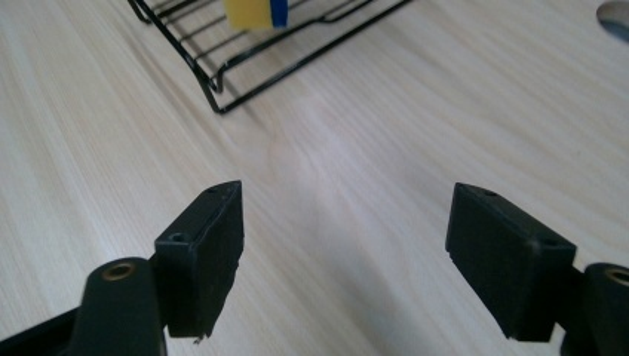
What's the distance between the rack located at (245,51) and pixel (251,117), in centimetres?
roughly 5.7cm
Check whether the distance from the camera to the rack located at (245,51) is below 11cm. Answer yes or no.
no
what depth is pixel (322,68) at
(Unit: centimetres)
roughly 22.3cm
